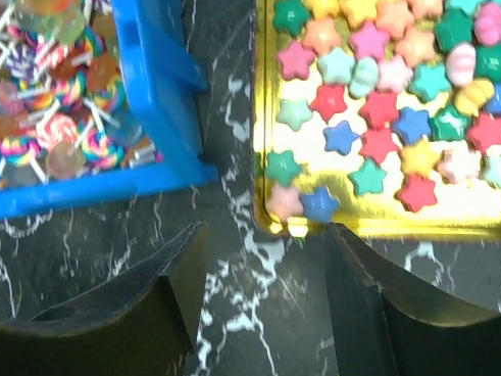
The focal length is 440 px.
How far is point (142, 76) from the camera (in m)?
0.183
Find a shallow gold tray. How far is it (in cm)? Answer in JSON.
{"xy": [450, 226], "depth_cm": 27.3}
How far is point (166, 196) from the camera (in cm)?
30.0
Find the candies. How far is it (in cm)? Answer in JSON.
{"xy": [416, 43], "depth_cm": 26.1}
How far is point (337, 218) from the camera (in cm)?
28.0
